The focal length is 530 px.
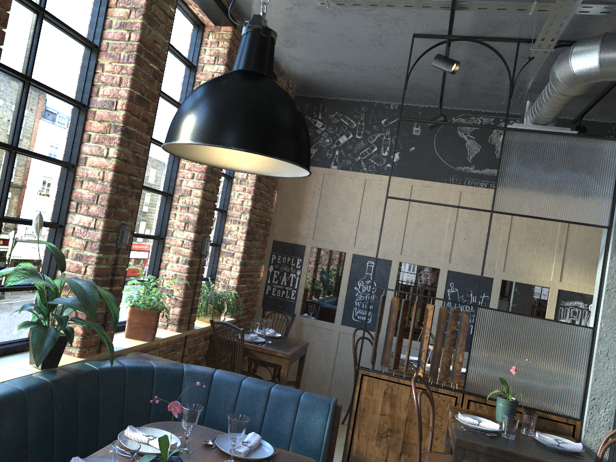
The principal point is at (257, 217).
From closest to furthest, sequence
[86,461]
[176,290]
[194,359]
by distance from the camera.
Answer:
[86,461]
[176,290]
[194,359]

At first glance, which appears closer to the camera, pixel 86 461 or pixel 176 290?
pixel 86 461

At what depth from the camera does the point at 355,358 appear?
514cm

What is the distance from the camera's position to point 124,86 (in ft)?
9.59

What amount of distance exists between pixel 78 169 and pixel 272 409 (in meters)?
1.70

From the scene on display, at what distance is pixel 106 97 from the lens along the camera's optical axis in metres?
2.95

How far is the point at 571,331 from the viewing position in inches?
138

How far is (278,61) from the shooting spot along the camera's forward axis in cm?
506

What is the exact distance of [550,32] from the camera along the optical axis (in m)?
3.28

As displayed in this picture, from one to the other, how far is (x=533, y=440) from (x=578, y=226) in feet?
8.89

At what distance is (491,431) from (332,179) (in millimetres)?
3228

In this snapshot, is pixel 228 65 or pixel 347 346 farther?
pixel 347 346

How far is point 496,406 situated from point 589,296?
2255mm

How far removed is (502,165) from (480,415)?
170 cm

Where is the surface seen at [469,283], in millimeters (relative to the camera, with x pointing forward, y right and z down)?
(5311, 2124, 658)

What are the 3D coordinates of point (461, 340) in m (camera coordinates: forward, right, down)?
(3.67, 1.41, 0.85)

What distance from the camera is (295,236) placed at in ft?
19.3

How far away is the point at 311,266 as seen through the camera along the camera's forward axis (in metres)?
5.79

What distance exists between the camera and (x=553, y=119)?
4.19m

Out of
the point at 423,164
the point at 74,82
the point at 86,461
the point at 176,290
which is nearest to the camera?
the point at 86,461

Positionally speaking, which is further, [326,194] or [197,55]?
[326,194]

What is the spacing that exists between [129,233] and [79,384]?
85 cm

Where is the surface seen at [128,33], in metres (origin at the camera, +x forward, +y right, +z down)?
(2.95, -0.72, -1.02)
